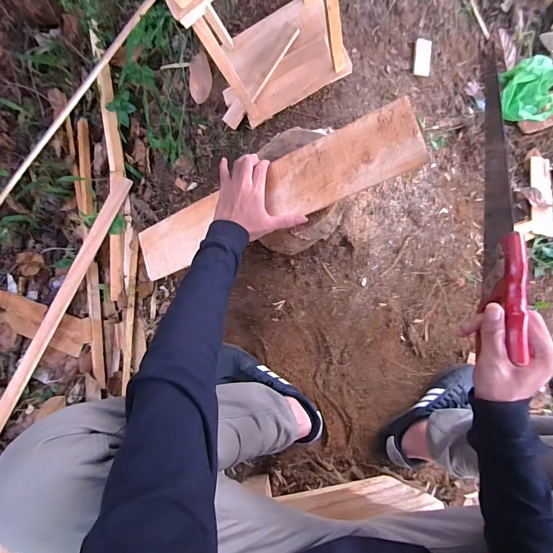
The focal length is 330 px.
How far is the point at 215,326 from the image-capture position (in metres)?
0.420

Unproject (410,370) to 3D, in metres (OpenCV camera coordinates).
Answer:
(0.298, 0.209, 0.742)

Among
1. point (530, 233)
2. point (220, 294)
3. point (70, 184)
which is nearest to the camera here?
point (220, 294)

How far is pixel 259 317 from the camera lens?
72.7 cm

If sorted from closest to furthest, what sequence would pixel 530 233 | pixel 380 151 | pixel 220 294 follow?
1. pixel 220 294
2. pixel 380 151
3. pixel 530 233

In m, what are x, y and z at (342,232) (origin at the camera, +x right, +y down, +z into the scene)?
(0.141, -0.094, 0.714)

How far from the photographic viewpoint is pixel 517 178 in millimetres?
842

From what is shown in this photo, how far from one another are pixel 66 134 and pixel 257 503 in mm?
1210

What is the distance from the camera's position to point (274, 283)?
72.1cm

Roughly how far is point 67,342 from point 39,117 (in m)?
0.788

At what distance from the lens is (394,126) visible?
0.490 m

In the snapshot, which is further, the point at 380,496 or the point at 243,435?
the point at 380,496

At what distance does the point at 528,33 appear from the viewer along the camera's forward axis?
0.852m

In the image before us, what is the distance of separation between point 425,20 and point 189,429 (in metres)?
0.937

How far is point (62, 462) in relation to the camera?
0.291 m

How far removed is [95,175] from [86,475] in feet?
3.090

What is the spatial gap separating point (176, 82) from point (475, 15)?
2.500 ft

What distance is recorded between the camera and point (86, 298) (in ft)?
3.205

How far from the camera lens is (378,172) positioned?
49.9 cm

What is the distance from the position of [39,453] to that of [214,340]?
0.194m

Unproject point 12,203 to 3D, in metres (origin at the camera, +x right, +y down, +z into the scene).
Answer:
(-0.851, -0.234, 1.079)

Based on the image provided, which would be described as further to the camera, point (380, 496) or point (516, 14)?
point (516, 14)

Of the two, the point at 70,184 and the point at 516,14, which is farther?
the point at 70,184
